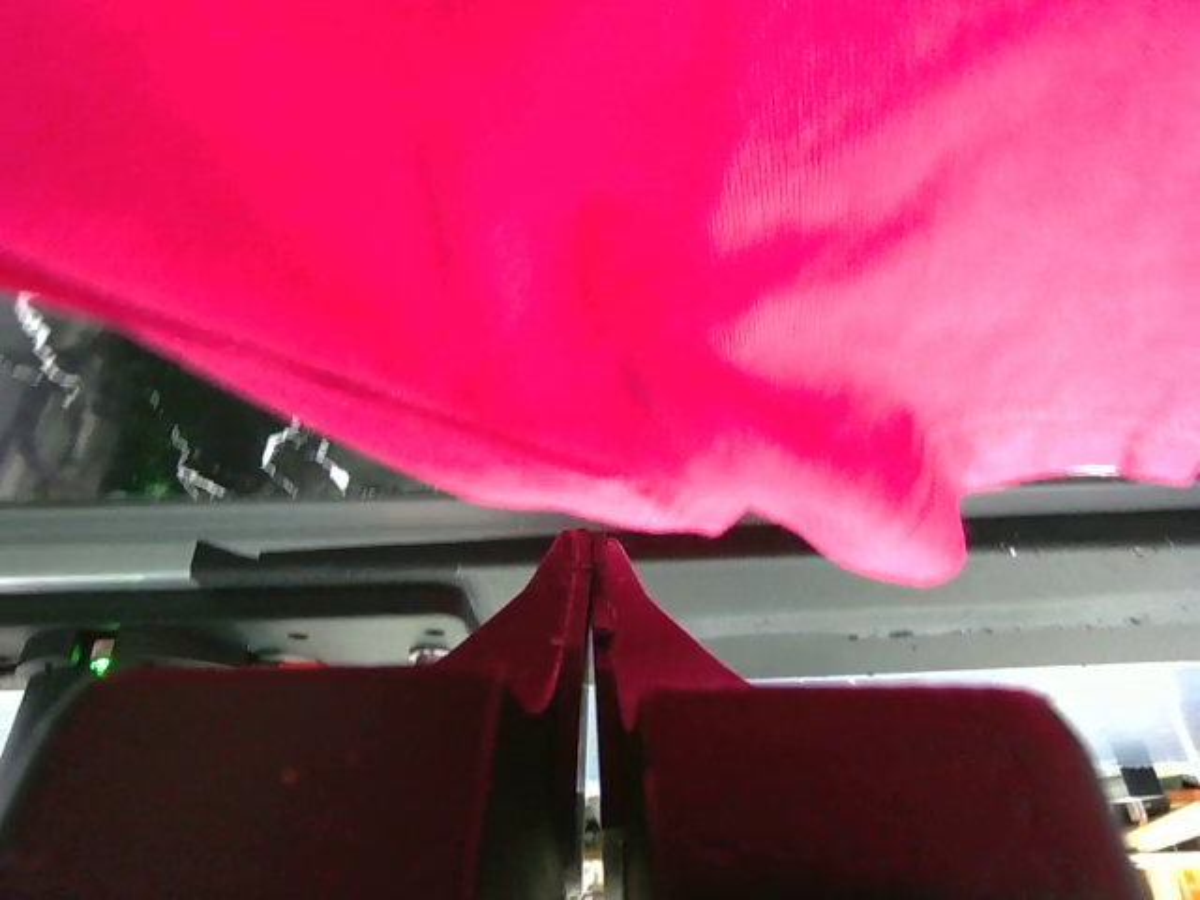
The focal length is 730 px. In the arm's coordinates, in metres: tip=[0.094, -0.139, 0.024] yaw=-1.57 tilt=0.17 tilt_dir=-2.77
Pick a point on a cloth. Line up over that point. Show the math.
Cloth: at (827, 267)
Going straight down, the gripper lands at: (591, 505)
Offset right in the picture ≈ 0.031 m
Offset up in the picture ≈ 0.068 m
Picture right, in the arm's axes = (cos(yaw), sin(yaw)) = (cos(-1.57), sin(-1.57)) = (0.001, -1.000)
Picture up, in the arm's axes = (-sin(yaw), cos(yaw)) = (1.000, 0.001)
Move = offset right × picture right + offset up × picture up = 0.031 × (0.001, -1.000) + 0.068 × (1.000, 0.001) = (0.068, -0.031) m
New position = tip + move = (0.094, -0.139) + (0.068, -0.031) = (0.162, -0.170) m
Distance to move = √(0.068² + (-0.031)²) = 0.075 m
Lined up already (within 0.02 m)? 0.075 ≥ 0.02, so no
